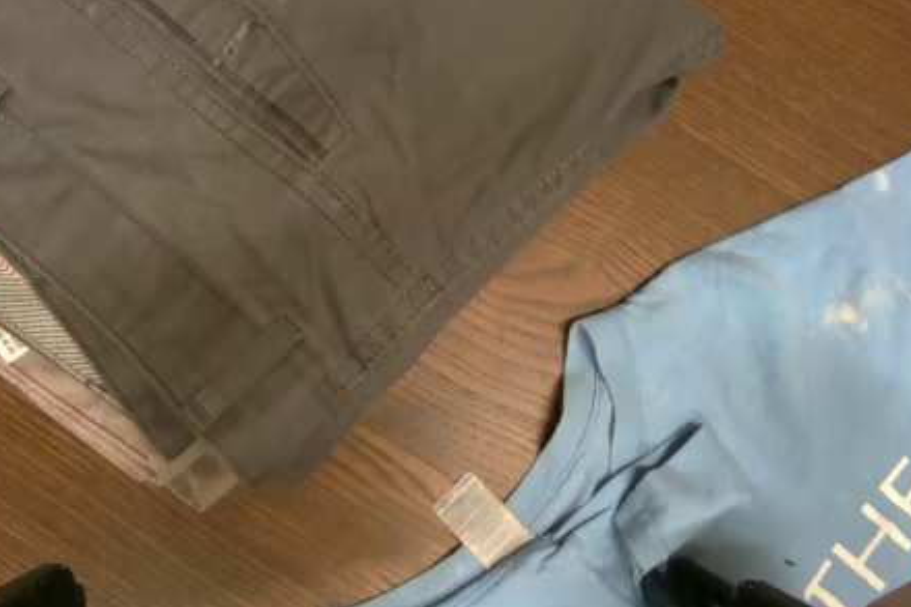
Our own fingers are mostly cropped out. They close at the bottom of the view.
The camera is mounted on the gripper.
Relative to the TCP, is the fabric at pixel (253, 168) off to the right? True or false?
false
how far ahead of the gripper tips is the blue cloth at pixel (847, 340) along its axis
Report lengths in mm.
roughly 240 millimetres
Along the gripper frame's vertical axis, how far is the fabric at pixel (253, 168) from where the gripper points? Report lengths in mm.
28 millimetres up
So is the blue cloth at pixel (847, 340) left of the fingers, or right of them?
right
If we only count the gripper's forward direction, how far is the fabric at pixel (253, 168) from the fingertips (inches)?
roughly 7.3 inches
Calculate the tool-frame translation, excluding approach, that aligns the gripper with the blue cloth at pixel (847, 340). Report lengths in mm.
224 millimetres right and 65 millimetres down
